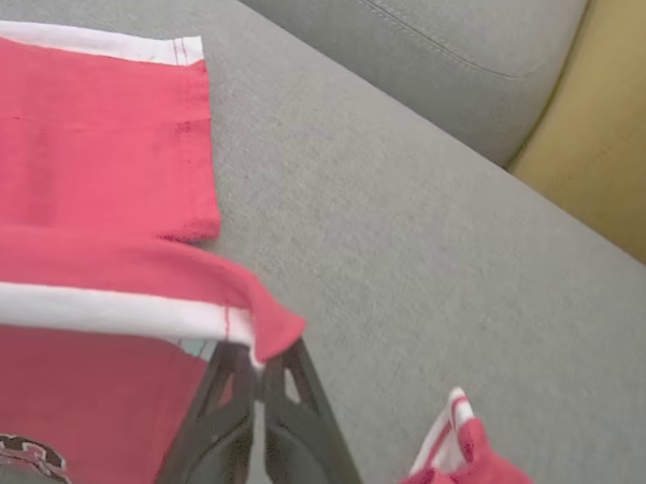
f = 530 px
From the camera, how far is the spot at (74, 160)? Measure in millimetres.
260
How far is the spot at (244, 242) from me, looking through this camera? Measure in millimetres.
270
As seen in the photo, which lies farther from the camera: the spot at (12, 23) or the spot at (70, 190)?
spot at (12, 23)
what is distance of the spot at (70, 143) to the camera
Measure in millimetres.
263
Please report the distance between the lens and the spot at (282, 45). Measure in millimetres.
380
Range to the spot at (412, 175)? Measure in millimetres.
350
